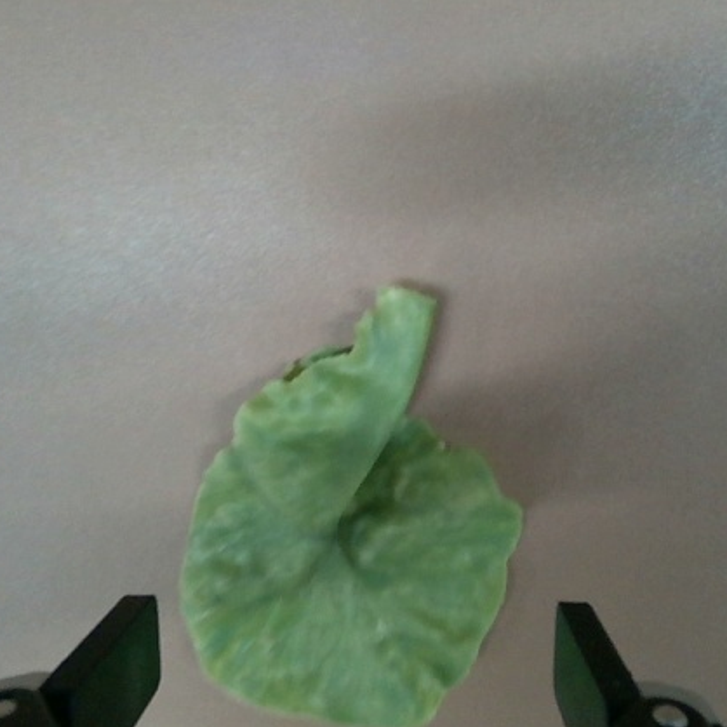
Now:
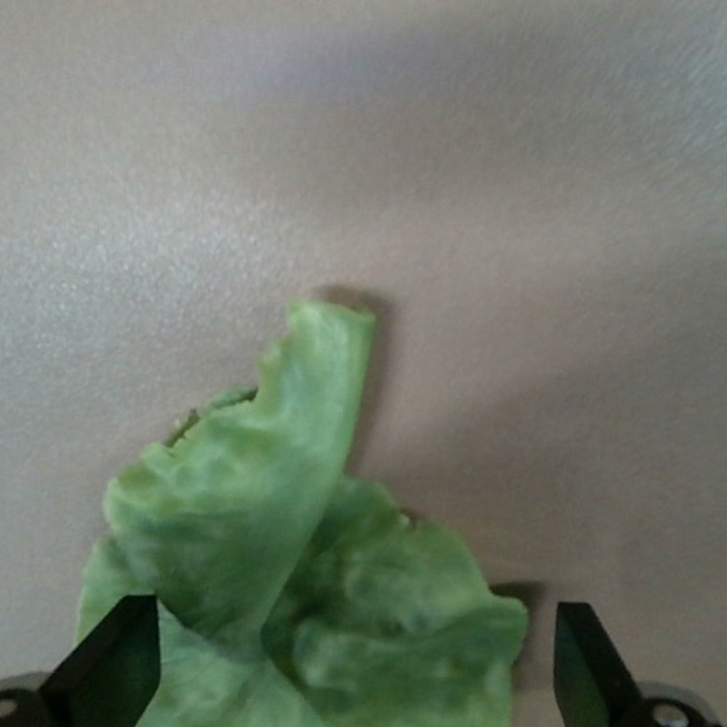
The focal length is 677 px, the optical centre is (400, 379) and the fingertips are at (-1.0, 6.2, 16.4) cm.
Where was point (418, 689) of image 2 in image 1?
[439, 573]
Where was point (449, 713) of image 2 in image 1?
[460, 592]
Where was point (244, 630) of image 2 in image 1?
[322, 520]
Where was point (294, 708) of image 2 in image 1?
[348, 583]
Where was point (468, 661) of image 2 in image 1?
[477, 554]
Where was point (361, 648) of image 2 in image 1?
[401, 539]
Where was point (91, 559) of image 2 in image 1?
[214, 463]
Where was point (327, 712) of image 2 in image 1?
[373, 586]
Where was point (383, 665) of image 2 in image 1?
[416, 553]
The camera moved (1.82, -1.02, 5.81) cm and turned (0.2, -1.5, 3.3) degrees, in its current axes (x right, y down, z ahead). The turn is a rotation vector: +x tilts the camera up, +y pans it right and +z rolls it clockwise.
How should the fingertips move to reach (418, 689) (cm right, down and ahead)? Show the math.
Match in image 1: (439, 573)
Lens distortion: small
Corrected for the turn = (439, 573) rotated by (-0.2, 1.5, -3.3) degrees = (468, 573)
Shift in y = 573 - 689 = -116 px
Pixels from centre = 573 - 379 = 194 px
Depth = (focal length * move down - pixels from centre * move ahead) / shift = (677 * (-1.02) - 194 * 5.81) / (-116) = (-690.54 - 1127.14) / (-116) = -1817.68 / (-116) = 15.7 cm
Right of the camera = (x - centre x) * depth / focal length = (418 - 400) * 15.7 / 677 = 0.4 cm
Down from the camera = (y - centre y) * depth / focal length = (689 - 379) * 15.7 / 677 = 7.2 cm
Offset = (right, down, depth) - fingertips = (0.4, 7.2, 15.7) - (-1.0, 6.2, 16.4) = (1.4, 1.0, -0.7) cm
Between the fingers? yes
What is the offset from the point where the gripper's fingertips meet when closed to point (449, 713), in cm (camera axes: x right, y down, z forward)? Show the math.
Match in image 1: (460, 592)
Lens distortion: small
Corrected for the turn = (460, 592) rotated by (-0.2, 1.5, -3.3) degrees = (490, 591)
Shift in y = 591 - 713 = -122 px
Pixels from centre = 591 - 379 = 212 px
Depth = (focal length * move down - pixels from centre * move ahead) / shift = (677 * (-1.02) - 212 * 5.81) / (-122) = (-690.54 - 1231.72) / (-122) = -1922.26 / (-122) = 15.8 cm
Right of the camera = (x - centre x) * depth / focal length = (449 - 400) * 15.8 / 677 = 1.1 cm
Down from the camera = (y - centre y) * depth / focal length = (713 - 379) * 15.8 / 677 = 7.8 cm
Offset = (right, down, depth) - fingertips = (1.1, 7.8, 15.8) - (-1.0, 6.2, 16.4) = (2.1, 1.6, -0.6) cm
Between the fingers? maybe
